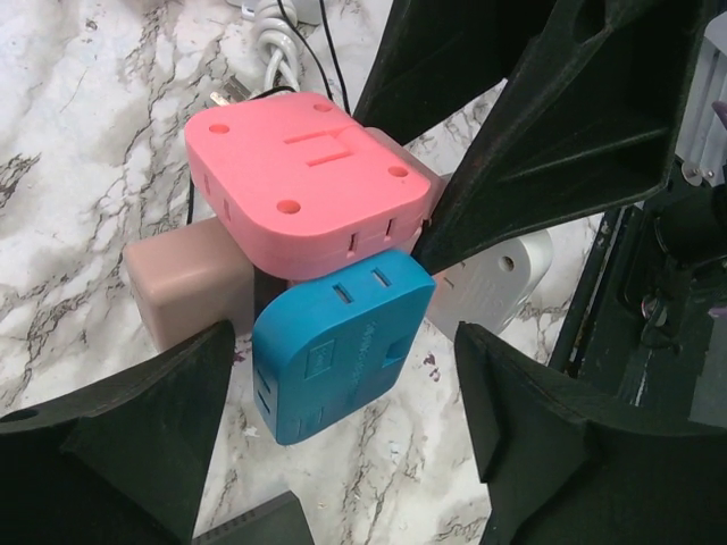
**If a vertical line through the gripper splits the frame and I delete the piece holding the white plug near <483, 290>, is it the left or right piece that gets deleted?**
Right

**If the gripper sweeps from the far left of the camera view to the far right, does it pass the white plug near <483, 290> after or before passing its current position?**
After

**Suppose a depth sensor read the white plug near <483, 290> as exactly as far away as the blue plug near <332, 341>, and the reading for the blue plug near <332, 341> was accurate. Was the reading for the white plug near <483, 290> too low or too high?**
Too low

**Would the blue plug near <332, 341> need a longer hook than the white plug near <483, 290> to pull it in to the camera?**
No

